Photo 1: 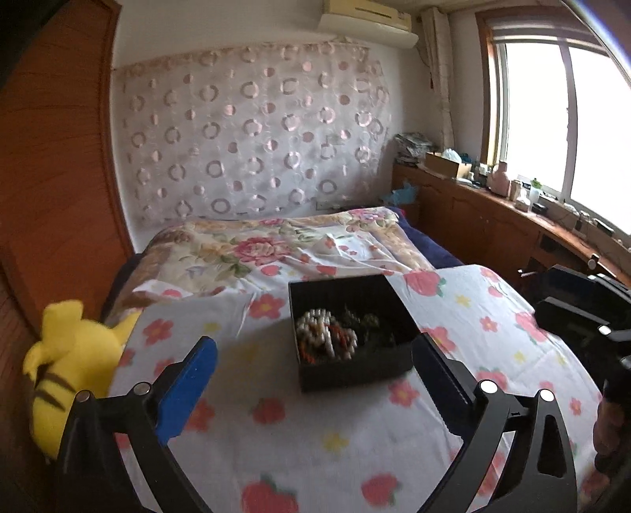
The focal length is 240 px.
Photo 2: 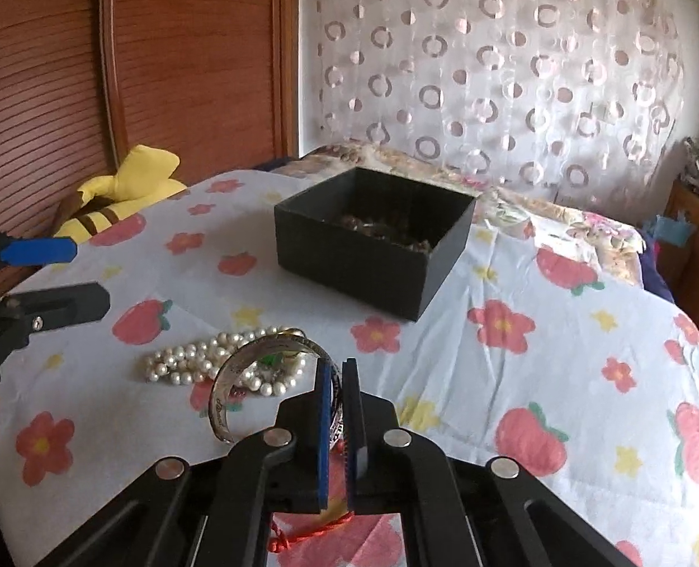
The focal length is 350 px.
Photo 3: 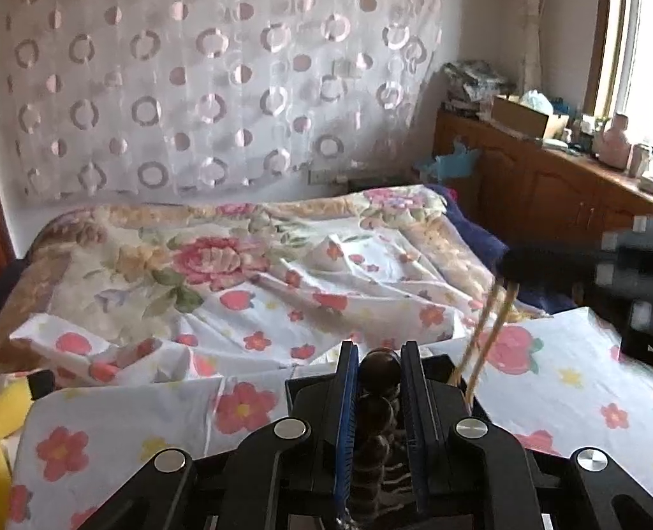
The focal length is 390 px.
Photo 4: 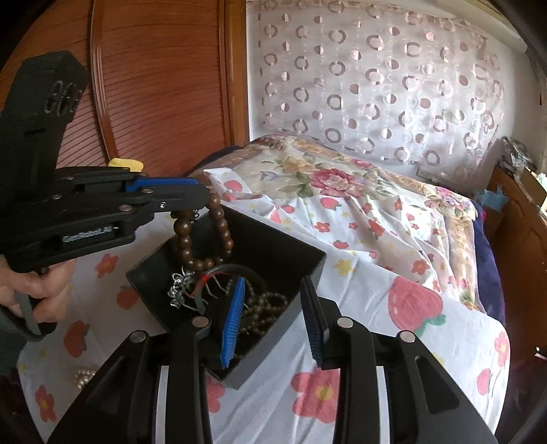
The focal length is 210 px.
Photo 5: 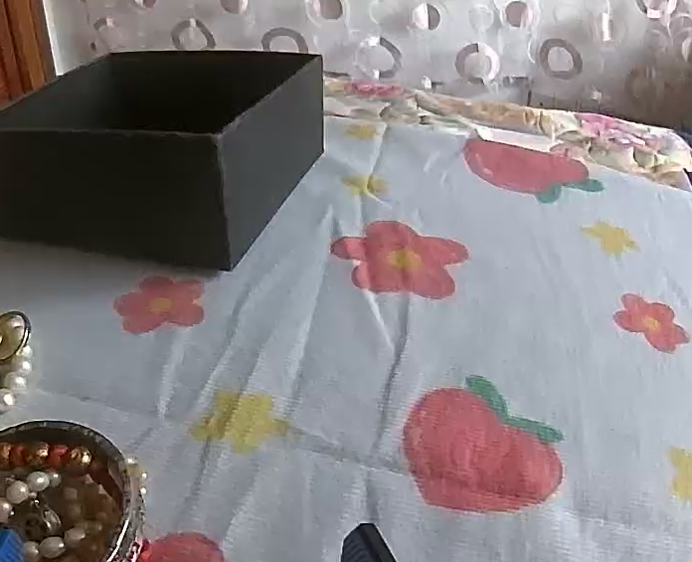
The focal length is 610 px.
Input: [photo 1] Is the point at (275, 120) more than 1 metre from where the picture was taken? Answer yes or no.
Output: yes
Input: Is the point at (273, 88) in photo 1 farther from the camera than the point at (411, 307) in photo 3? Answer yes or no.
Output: yes
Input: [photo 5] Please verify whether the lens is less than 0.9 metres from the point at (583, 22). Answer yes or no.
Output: no
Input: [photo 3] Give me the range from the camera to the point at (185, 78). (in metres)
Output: roughly 1.60 metres
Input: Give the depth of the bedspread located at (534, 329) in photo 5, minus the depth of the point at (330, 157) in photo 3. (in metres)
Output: -1.82 metres
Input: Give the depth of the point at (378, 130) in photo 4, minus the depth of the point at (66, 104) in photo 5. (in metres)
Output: 1.19 metres
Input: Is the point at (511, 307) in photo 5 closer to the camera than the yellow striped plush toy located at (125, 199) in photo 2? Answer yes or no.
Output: yes
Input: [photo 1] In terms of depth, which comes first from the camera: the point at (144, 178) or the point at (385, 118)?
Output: the point at (144, 178)
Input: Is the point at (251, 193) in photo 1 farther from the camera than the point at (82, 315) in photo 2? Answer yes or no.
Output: yes
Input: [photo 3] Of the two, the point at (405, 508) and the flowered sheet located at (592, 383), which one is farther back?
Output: the flowered sheet located at (592, 383)
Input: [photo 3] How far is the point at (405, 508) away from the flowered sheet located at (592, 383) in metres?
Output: roughly 0.24 metres
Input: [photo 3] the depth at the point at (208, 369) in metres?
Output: roughly 0.59 metres
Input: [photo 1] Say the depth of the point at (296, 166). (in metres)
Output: roughly 1.87 metres
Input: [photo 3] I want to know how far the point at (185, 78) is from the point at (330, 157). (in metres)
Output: roughly 0.87 metres
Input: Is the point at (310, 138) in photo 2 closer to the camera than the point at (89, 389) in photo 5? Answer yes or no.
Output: no
